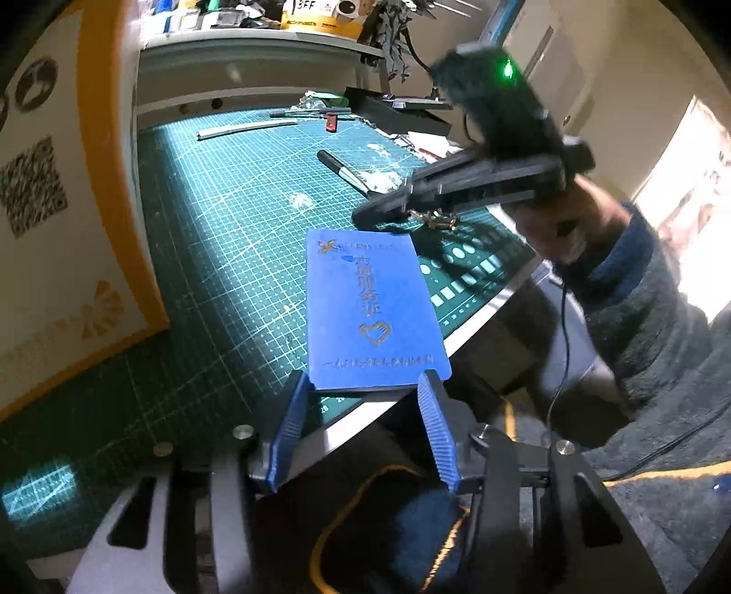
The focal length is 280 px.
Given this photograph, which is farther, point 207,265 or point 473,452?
point 207,265

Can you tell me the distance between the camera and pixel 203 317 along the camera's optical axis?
132mm

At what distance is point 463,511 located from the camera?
23.7 centimetres

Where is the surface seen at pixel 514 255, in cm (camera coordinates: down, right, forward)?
(-5.5, 16.1, 27.1)

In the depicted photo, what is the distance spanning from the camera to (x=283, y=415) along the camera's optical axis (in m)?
0.08

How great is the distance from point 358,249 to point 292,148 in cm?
18.8

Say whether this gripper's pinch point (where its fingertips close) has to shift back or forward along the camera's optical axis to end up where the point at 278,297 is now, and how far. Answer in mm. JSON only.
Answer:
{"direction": "forward", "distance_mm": 23}

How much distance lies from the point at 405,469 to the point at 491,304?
0.20 metres

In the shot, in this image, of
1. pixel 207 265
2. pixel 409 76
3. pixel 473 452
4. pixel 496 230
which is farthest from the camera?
pixel 409 76

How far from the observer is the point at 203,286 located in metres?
0.14

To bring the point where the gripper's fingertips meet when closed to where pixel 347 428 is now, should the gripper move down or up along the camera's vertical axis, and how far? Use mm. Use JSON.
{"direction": "down", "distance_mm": 22}

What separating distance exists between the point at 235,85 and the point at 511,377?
97.2 cm

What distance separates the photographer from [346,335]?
0.14 metres

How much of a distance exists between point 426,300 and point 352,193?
13.7 cm

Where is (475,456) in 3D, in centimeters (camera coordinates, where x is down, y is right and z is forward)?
(4.3, 3.1, 6.8)

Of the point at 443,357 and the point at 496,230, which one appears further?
the point at 496,230

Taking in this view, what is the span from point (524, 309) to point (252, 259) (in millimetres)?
739

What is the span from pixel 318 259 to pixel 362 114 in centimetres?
41.3

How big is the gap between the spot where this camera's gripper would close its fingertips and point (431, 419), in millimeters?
42

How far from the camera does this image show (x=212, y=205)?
0.18 metres

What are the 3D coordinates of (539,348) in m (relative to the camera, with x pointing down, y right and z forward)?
(0.116, 0.485, 0.672)

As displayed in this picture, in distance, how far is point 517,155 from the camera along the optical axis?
147 mm

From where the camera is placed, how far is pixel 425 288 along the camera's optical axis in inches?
6.82

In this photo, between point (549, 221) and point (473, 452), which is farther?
point (549, 221)

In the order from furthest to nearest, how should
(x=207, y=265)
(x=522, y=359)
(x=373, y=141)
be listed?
(x=522, y=359)
(x=373, y=141)
(x=207, y=265)

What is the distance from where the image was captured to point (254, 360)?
12.8cm

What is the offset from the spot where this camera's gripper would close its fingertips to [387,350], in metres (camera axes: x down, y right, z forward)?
(-0.013, 0.011, 0.011)
